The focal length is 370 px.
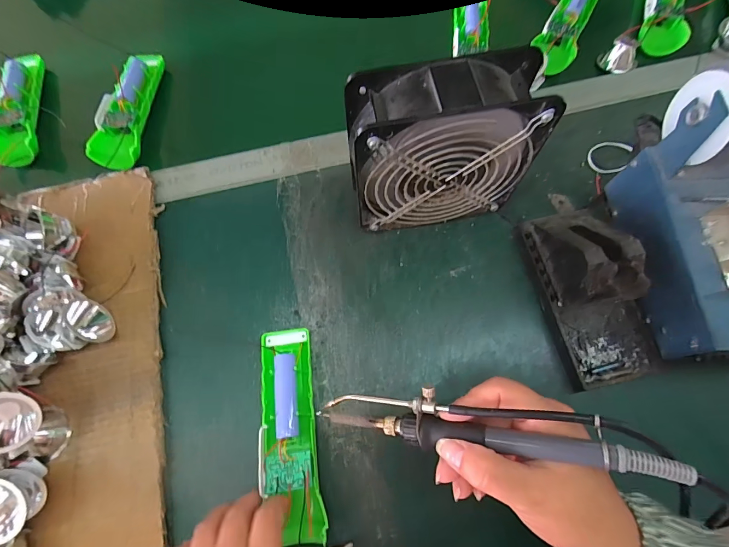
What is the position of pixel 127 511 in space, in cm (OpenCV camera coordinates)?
(-18.7, 18.8, 29.1)

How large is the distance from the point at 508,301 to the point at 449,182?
128 millimetres

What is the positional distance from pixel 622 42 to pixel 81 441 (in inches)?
27.34

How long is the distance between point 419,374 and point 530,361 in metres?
0.10

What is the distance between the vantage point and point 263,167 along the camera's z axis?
0.41 meters

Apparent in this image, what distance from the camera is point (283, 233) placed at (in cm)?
37.8

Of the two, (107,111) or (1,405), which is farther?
(107,111)

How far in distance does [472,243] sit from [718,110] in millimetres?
201

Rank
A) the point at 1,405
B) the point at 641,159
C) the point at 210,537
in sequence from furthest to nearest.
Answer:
the point at 641,159 → the point at 1,405 → the point at 210,537

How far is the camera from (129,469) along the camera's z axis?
0.30 metres

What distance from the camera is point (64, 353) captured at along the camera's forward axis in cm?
33.0

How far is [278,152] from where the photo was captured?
414 millimetres

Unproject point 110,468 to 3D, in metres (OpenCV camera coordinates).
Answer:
(-0.208, 0.159, 0.300)

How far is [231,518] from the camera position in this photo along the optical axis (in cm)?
24.9

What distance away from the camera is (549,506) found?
19.2 centimetres

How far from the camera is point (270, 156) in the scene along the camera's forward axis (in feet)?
1.35

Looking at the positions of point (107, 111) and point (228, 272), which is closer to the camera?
point (228, 272)

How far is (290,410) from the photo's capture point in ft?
0.97

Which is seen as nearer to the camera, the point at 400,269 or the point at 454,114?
the point at 454,114

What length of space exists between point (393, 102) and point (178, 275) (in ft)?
0.86

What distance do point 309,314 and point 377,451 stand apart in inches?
5.25

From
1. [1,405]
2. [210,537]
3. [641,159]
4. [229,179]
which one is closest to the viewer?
[210,537]

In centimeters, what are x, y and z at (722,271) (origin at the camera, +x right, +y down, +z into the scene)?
(27.3, -0.1, 28.1)
